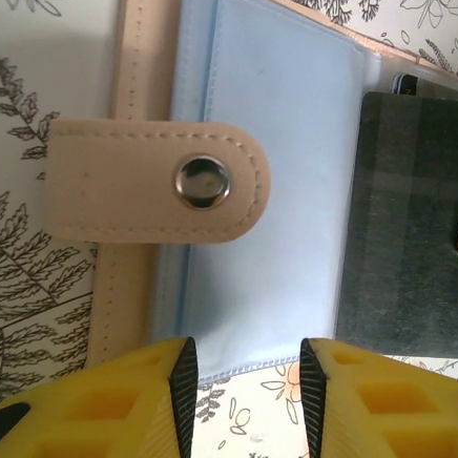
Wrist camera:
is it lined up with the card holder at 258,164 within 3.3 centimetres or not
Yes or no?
No

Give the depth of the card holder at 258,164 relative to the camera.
7.4 centimetres

